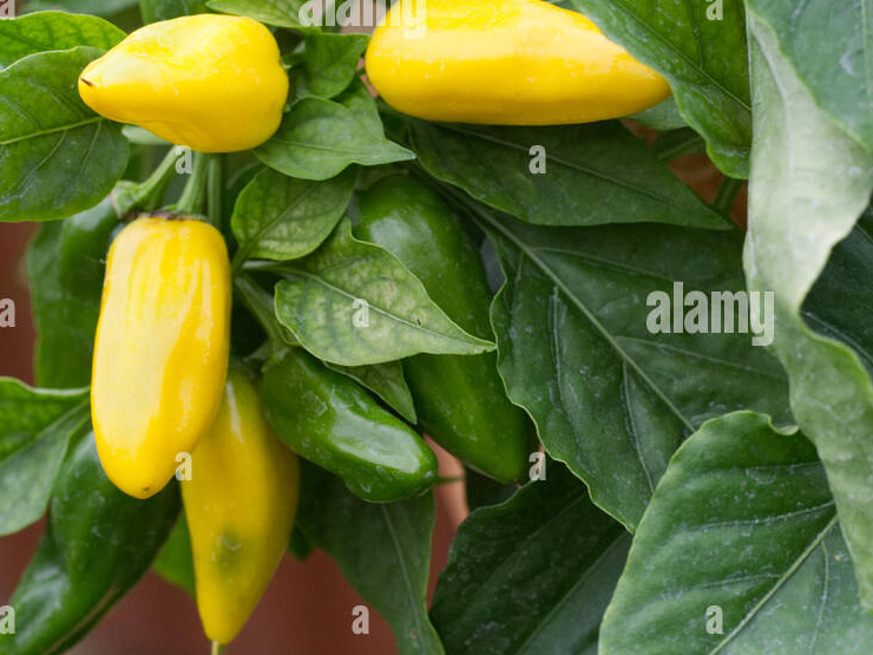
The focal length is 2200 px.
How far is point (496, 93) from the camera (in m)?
0.407
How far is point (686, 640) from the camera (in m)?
0.384
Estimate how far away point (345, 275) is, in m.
0.414
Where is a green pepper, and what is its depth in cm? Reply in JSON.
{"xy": [466, 301], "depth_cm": 42.3}
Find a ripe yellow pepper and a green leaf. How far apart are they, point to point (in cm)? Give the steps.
Ripe yellow pepper: pixel (504, 61), depth ≈ 40.4 cm
Green leaf: pixel (625, 347), depth ≈ 42.7 cm
Gap across the image ≈ 6.1 cm
Depth gap = 42.7 − 40.4 = 2.3 cm
Straight-line distance = √(gap across the image² + depth gap²) = √(6.1² + 2.3²) = 6.5 cm
